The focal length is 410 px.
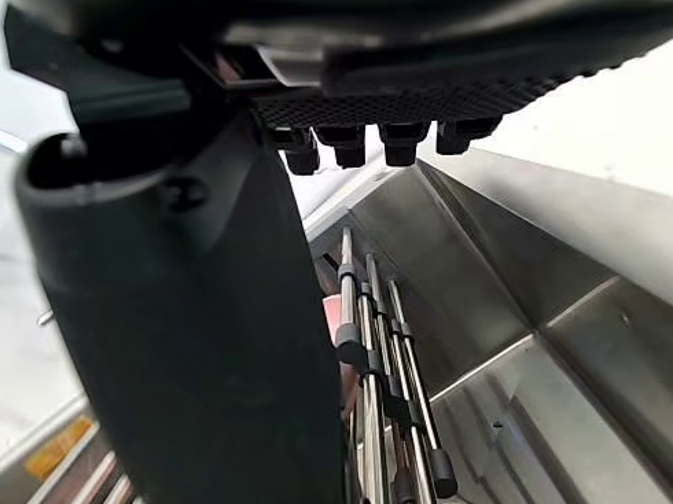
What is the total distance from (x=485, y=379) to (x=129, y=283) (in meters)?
0.436

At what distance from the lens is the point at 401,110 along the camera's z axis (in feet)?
0.292

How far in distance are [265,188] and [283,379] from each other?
0.028 meters

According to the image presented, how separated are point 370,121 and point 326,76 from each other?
3.1 cm

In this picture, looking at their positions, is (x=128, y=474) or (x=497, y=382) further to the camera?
(x=497, y=382)

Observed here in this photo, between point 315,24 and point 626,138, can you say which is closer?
point 315,24

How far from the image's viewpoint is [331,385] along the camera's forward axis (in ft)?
0.243

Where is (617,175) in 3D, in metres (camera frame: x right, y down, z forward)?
(0.082, -0.022, 0.117)

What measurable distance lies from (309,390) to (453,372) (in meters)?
0.409

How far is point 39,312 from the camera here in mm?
577

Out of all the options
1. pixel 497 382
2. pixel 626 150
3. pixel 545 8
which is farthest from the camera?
pixel 497 382

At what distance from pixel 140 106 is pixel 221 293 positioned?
24mm

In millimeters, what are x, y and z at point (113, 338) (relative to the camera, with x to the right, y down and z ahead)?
(-26, 10, 52)

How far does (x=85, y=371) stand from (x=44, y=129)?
0.560 meters

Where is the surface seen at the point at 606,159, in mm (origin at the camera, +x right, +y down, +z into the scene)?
(84, -29, 125)

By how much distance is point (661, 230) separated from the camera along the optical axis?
9.5 centimetres

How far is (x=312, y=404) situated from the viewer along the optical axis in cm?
6.9

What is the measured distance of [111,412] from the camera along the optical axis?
0.183 ft

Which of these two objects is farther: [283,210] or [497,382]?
[497,382]

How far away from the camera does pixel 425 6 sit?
0.155 ft

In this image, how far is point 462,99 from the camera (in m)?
0.084

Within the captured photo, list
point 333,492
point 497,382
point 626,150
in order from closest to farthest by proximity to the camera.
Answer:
point 333,492 < point 626,150 < point 497,382

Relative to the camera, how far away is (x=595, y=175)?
0.407 ft
